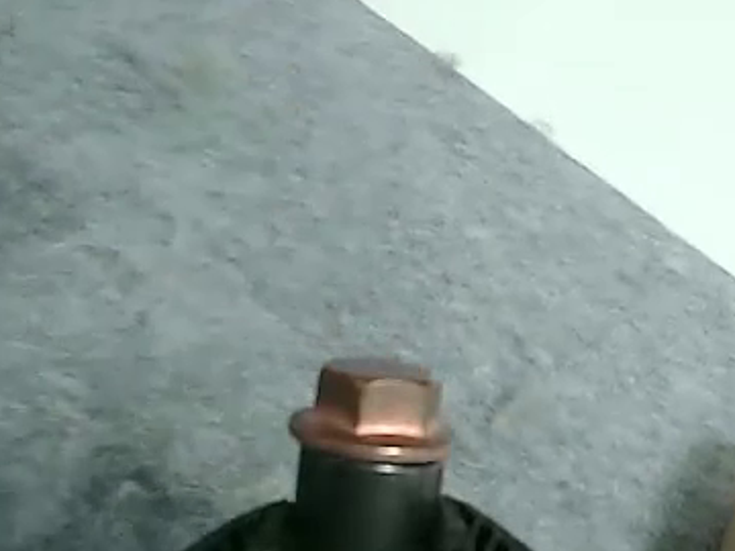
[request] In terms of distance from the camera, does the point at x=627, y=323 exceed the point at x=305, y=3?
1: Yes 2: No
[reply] 2
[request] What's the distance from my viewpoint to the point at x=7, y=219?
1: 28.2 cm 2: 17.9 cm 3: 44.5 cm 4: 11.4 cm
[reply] 1
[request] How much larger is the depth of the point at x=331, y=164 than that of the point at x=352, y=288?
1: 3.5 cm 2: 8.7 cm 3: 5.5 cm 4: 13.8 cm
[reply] 3
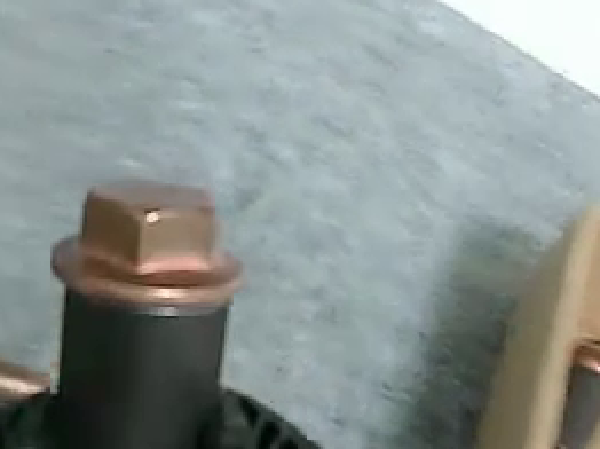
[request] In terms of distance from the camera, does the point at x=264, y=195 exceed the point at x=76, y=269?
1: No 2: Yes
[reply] 2
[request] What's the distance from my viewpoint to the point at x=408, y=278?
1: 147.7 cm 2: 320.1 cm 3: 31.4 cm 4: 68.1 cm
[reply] 3
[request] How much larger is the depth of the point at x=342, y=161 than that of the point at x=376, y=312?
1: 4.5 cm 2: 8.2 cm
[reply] 1
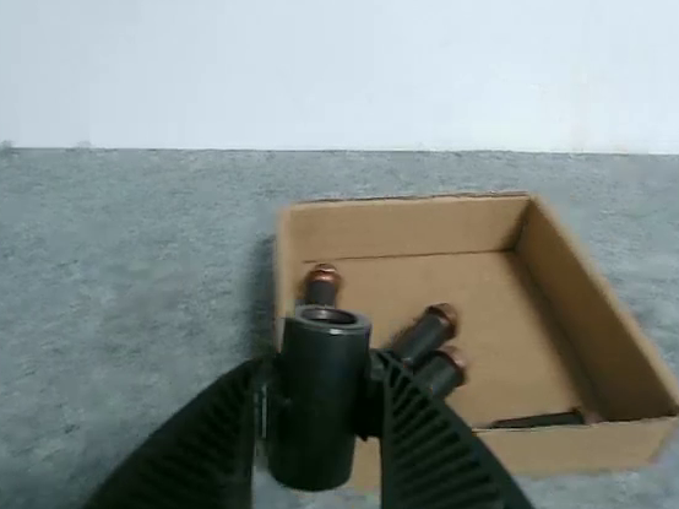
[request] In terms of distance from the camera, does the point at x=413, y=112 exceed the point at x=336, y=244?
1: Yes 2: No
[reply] 1
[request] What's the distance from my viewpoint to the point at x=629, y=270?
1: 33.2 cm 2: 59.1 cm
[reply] 1
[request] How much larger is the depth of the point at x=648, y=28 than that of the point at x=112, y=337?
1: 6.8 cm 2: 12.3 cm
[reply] 2
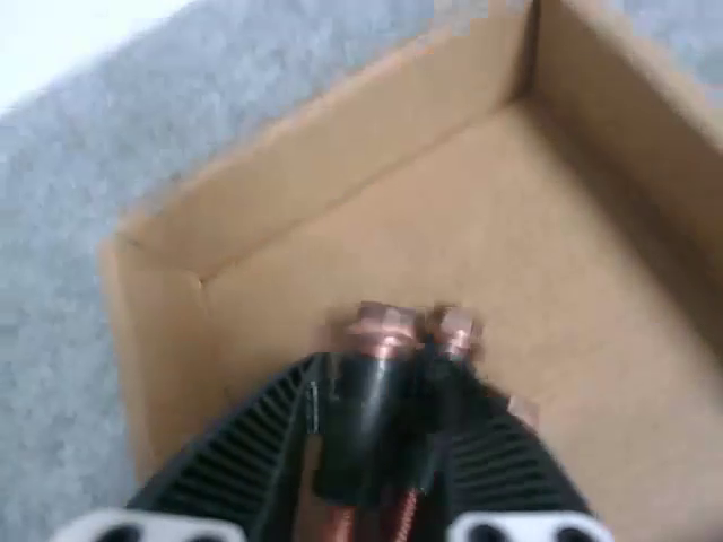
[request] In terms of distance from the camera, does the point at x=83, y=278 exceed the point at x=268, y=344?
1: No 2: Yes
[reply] 2
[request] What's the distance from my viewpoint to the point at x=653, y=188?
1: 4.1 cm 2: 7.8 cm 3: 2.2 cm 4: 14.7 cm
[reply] 4
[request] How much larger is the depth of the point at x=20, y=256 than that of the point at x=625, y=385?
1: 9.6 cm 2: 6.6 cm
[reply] 1
